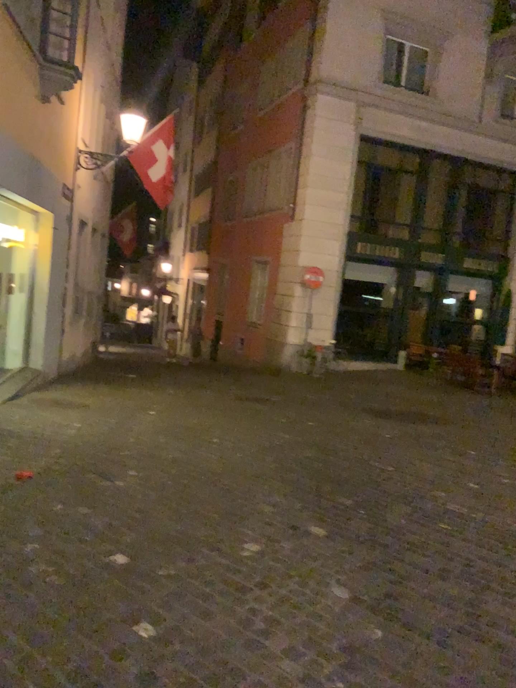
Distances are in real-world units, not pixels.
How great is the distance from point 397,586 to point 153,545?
1393mm

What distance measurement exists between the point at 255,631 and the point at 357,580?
0.80 metres

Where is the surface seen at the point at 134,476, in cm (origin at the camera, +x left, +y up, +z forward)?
(97, -110, 453)

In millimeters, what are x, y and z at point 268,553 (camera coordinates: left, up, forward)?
(-69, -1284, 3396)

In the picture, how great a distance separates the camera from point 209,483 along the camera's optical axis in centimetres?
455

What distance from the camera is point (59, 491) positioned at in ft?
13.2

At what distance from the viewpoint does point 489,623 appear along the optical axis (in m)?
2.87

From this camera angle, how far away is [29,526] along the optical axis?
3426mm

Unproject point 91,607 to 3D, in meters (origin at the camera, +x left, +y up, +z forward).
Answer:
(0.76, -1.25, 2.64)

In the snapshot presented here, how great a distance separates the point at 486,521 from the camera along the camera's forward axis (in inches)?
167

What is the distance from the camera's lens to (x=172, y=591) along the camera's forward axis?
2850mm

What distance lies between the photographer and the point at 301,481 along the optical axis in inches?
191

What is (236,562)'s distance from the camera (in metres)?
3.25

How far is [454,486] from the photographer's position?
16.3ft
